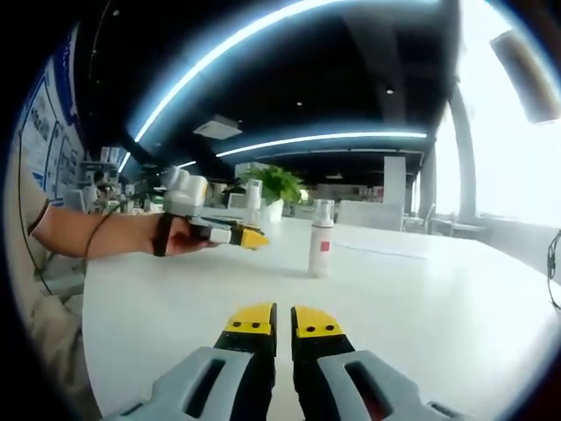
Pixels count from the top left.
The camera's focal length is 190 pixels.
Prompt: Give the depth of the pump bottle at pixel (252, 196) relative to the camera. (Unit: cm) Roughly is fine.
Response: 32

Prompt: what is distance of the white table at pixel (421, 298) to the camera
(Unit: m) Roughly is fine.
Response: 0.19

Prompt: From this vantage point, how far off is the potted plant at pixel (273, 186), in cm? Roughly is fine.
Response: 93

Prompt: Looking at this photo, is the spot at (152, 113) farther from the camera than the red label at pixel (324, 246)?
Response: yes

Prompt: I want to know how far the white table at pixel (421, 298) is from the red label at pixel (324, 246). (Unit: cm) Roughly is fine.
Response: 17

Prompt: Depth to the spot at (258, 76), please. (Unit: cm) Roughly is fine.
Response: 214

